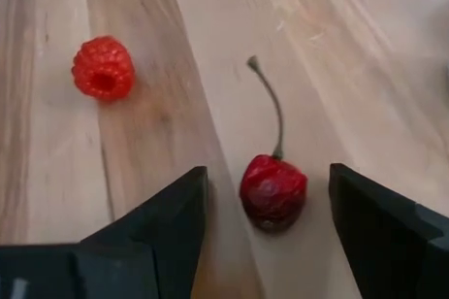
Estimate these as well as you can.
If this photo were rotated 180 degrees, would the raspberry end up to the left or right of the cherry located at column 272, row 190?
Right
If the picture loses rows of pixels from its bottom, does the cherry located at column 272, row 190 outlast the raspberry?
No
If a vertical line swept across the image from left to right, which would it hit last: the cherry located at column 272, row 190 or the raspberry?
The cherry
